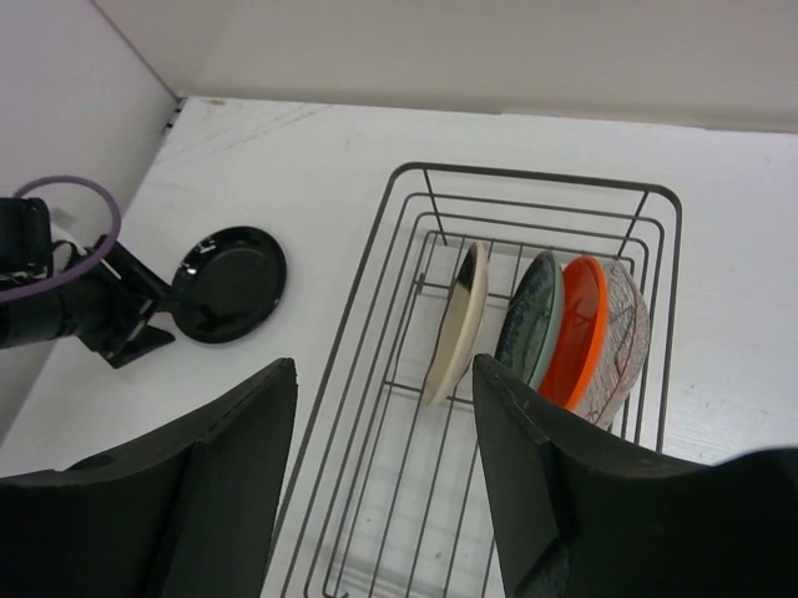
Please determine whether the teal plate @ 530,329 exceeds 0.7 m in straight-line distance from the gripper's fingertips.
No.
Against the dish rack @ 383,516, is the teal plate @ 530,329 positioned right or left in this shot?
right
Is the orange plate @ 577,351 to the right of the gripper?
Yes.
Considering only the image's vertical axis, to reach the dish rack @ 383,516, which way does the teal plate @ 530,329 need to move?
down
Considering only the vertical axis of the image, is the orange plate @ 577,351 down or up from the dish rack @ 383,516?
up
